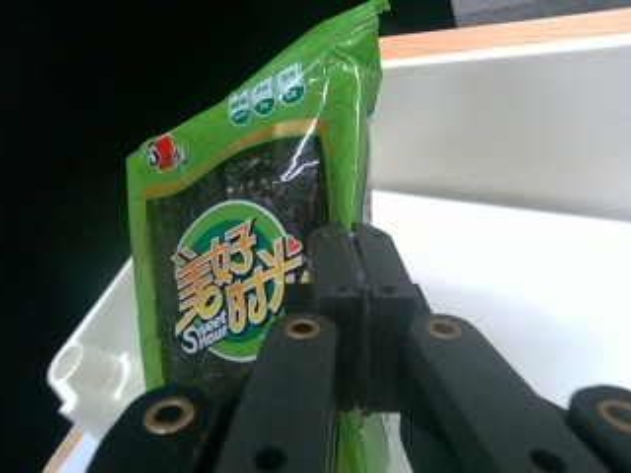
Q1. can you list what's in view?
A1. there's a green snack packet with a dark front, a black gripper with brass-colored rings, and a white tray or box-like surface with a wood-colored edge behind it.

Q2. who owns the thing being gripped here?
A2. i can't tell who owns it from the photo.

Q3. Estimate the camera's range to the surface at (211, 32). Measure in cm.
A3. Maybe 106.8 cm.

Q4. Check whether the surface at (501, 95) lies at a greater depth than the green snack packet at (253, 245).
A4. Yes

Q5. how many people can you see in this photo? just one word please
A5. zero

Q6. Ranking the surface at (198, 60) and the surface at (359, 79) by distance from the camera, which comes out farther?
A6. It's the surface at (198, 60).

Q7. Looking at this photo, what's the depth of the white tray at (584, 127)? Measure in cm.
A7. 16.2 cm.

